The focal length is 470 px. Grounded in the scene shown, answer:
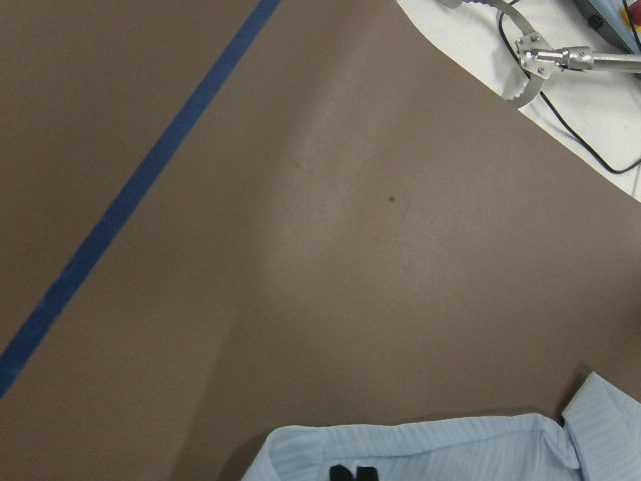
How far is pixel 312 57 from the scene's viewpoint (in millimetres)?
278

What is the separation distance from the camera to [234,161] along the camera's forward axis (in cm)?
24.7

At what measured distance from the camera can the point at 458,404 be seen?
0.866 ft

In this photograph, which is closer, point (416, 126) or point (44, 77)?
point (44, 77)

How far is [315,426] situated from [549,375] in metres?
0.157

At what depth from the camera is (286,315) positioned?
0.240 metres

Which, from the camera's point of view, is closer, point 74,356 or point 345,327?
point 74,356

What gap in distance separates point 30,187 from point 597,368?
346 mm

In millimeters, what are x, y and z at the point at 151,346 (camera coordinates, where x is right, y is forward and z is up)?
(-78, 214, -47)

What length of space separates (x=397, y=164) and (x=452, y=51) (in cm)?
24.4

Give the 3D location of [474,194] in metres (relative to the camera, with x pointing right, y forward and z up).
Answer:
(0.099, 0.301, 0.031)

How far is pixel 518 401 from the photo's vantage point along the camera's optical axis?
0.279m

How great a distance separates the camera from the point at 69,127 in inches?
8.72

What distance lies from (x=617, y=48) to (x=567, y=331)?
42.4 centimetres

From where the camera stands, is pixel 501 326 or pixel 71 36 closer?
pixel 71 36

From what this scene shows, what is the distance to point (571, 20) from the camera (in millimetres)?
540

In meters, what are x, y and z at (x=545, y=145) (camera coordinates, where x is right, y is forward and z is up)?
(0.161, 0.333, 0.070)

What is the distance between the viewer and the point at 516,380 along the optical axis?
0.282 m

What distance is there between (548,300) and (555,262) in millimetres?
28

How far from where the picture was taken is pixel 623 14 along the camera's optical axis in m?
0.521

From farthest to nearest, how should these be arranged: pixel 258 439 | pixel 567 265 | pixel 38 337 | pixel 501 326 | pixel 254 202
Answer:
pixel 567 265 > pixel 501 326 > pixel 254 202 > pixel 258 439 > pixel 38 337

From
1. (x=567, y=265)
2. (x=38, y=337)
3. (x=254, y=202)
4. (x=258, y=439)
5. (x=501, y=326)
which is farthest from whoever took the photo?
(x=567, y=265)

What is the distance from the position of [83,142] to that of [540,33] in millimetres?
499
